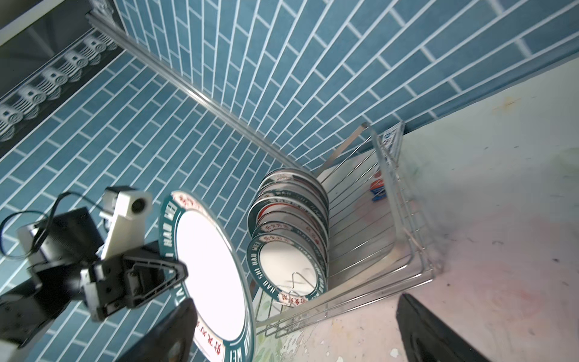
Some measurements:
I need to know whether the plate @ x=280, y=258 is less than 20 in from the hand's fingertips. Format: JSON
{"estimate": true}
